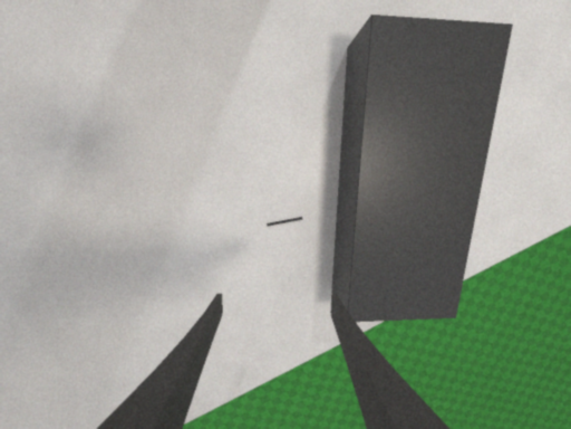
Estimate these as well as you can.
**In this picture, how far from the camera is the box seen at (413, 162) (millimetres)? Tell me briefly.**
The box seen at (413, 162) sits 180 millimetres from the camera.

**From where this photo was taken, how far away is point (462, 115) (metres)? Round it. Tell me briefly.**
Relative to the camera, point (462, 115) sits at a depth of 0.18 metres.

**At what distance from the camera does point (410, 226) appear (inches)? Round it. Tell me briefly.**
Point (410, 226) is at a depth of 8 inches.

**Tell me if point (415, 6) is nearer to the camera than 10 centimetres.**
no

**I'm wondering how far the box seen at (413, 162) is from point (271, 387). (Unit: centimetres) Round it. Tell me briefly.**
As the crow flies, point (271, 387) to the box seen at (413, 162) is 155 centimetres.

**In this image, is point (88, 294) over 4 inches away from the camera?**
yes

